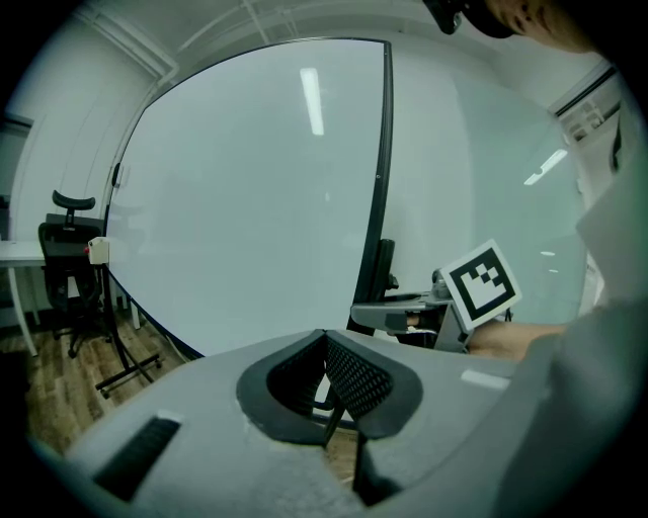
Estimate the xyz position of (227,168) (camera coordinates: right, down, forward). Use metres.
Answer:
(-0.226, -0.208, 0.289)

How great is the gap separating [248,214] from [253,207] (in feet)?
0.060

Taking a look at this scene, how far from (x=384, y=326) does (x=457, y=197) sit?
76.2cm

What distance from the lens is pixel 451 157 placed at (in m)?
0.550

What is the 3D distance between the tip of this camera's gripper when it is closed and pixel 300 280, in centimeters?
19.3

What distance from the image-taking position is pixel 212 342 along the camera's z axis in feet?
1.058

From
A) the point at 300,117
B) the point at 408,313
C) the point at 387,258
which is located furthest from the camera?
the point at 300,117

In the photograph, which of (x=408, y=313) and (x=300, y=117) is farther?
(x=300, y=117)

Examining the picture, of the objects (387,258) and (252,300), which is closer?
(387,258)

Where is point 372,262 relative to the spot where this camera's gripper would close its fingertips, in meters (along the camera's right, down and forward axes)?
(0.052, -0.047, 0.079)

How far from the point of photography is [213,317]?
31.6 centimetres

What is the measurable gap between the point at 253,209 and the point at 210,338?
35.3cm

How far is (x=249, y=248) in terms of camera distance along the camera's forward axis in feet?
0.976

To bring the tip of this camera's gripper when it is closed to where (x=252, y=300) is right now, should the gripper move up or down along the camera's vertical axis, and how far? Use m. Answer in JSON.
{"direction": "down", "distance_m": 0.040}

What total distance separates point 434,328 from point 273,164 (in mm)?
387

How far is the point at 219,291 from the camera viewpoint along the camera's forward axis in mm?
309

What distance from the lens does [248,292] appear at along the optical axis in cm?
30.4

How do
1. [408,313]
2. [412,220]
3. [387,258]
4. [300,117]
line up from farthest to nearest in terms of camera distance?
[412,220] → [300,117] → [387,258] → [408,313]

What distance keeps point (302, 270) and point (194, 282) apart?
286 mm

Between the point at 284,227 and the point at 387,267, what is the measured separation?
0.668 feet

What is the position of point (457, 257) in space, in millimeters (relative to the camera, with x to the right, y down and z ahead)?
(579, -2, 547)

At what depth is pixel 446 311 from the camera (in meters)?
0.126

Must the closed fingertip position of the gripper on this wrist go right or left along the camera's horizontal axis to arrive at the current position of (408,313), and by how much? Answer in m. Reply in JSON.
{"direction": "right", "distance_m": 0.086}

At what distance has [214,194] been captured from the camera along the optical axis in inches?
11.60

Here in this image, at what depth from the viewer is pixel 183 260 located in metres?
0.313

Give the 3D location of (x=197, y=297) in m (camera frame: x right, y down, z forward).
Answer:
(-0.322, 0.102, 0.316)

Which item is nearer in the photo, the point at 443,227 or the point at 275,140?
the point at 275,140
